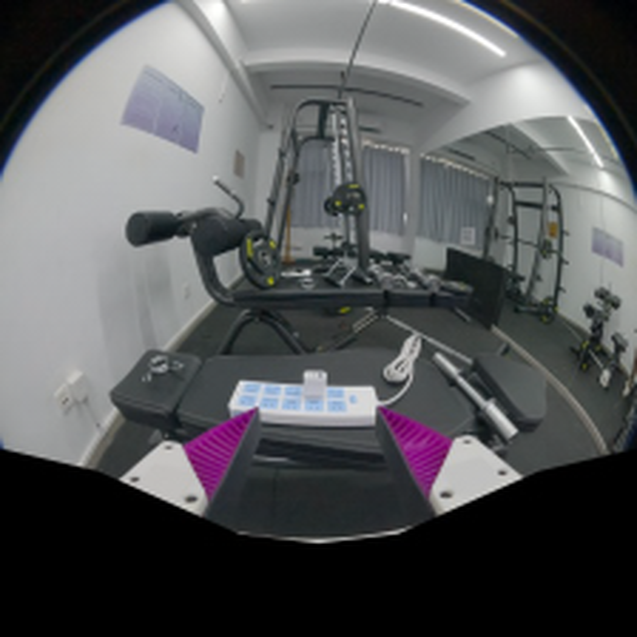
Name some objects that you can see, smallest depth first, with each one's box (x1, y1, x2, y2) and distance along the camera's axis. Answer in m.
white power strip: [228, 381, 378, 427], 0.466 m
white plug adapter: [304, 370, 327, 398], 0.470 m
black weight bench: [125, 208, 466, 355], 0.745 m
black weight plate: [239, 230, 282, 290], 1.013 m
black weight plate: [333, 182, 367, 216], 2.059 m
wall poster: [461, 228, 475, 247], 2.579 m
gray curtain: [361, 145, 407, 236], 4.116 m
gray curtain: [290, 142, 338, 228], 4.166 m
gray curtain: [418, 159, 492, 250], 4.297 m

